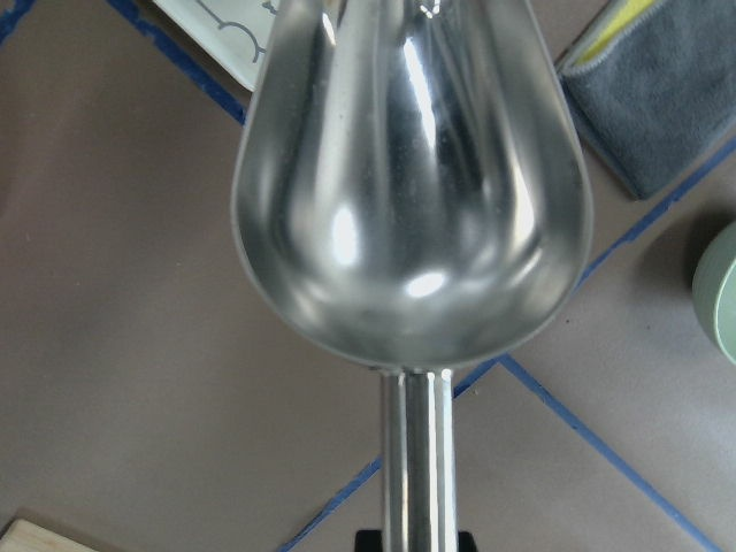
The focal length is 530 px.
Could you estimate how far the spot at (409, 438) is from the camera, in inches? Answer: 5.0 inches.
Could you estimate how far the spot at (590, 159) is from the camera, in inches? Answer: 15.2 inches.
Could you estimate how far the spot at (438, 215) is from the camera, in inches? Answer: 5.9 inches.
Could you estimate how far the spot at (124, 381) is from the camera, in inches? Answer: 15.5 inches.
